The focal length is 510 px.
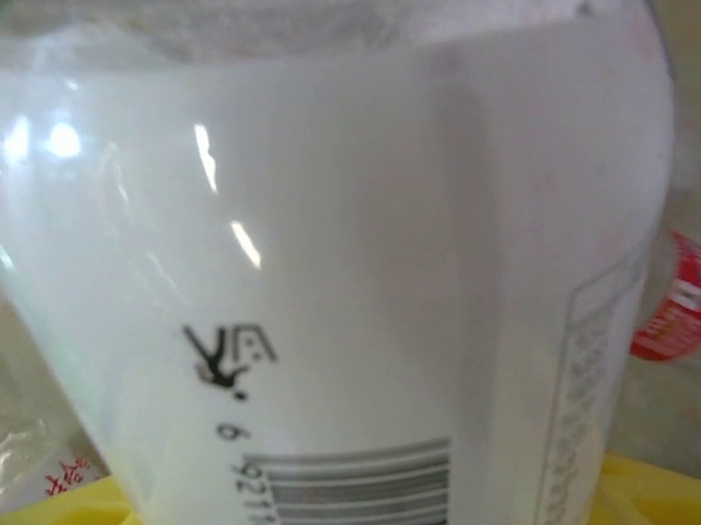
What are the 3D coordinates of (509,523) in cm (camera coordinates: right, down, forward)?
(1.9, 3.2, 6.0)

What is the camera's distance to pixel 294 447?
5.0 centimetres

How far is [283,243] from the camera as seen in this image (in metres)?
0.048

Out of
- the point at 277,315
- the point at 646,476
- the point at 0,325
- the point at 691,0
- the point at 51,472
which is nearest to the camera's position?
the point at 277,315

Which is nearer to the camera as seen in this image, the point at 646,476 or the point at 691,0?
the point at 646,476

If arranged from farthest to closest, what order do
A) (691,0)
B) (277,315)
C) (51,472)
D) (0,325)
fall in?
(691,0) → (0,325) → (51,472) → (277,315)

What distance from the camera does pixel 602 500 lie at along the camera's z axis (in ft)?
0.219

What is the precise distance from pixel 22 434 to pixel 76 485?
0.160 feet

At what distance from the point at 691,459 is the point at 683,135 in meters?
0.189

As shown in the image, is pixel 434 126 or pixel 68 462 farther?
pixel 68 462

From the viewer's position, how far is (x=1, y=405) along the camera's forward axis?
20.8 cm

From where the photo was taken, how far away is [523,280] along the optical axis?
0.194 ft

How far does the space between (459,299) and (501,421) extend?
16 mm

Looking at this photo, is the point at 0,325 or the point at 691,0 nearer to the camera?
the point at 0,325

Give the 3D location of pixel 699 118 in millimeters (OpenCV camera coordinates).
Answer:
(195, -81, 275)

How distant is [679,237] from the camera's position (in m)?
0.217

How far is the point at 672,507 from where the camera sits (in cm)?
6.8

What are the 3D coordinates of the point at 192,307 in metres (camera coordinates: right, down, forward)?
(-0.015, 0.004, 0.049)

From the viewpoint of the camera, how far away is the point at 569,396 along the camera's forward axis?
0.218 feet

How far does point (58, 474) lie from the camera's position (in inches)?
7.15

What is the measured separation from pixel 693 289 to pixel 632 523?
182 millimetres

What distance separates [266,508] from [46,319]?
3.3 centimetres
